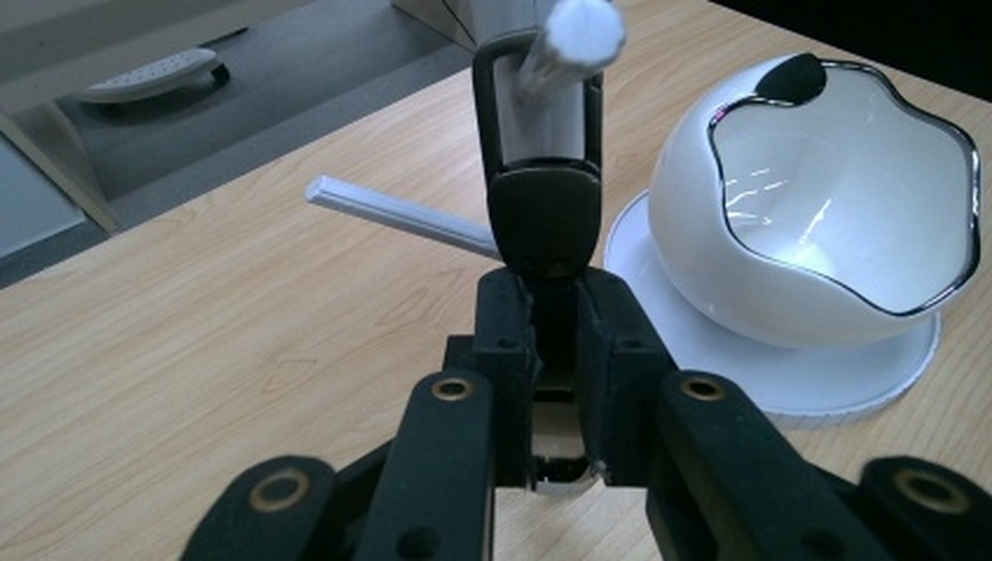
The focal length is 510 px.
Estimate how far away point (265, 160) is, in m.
1.386
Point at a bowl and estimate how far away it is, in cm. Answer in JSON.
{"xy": [815, 192], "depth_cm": 26.5}
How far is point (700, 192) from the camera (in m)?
0.200
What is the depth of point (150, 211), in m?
1.297
